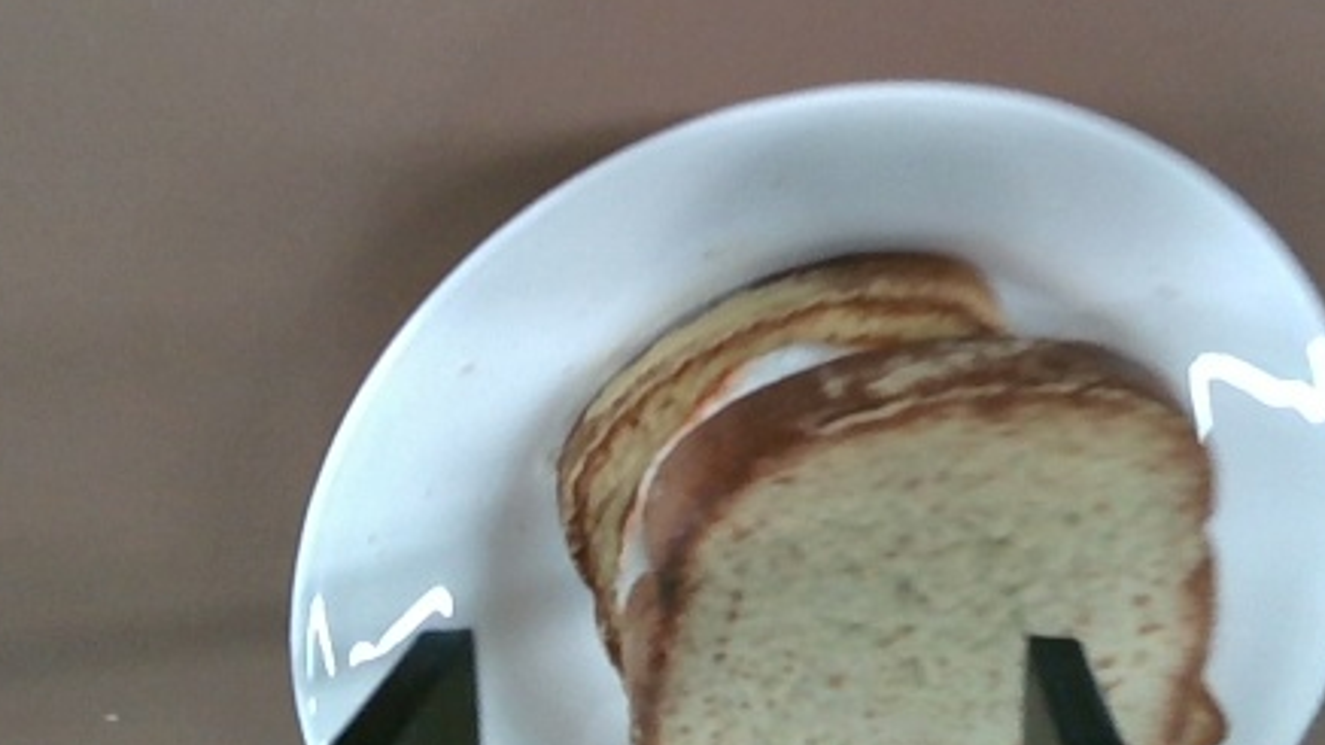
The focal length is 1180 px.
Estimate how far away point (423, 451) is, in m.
0.213
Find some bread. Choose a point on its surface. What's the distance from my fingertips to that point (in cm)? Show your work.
Where the fingertips would meet: at (759, 685), depth ≈ 16.4 cm
Bread: at (867, 527), depth ≈ 18.7 cm
Forward = object depth - fingertip depth = 18.7 - 16.4 = 2.3 cm
Right of the fingertips ≈ 1.6 cm
Down from the fingertips ≈ -1.7 cm
Distance = sqrt(forward^2 + right^2 + down^2) = sqrt(2.3^2 + 1.6^2 + (-1.7)^2) = 3.3 cm
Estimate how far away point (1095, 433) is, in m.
0.191
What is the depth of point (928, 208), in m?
0.226
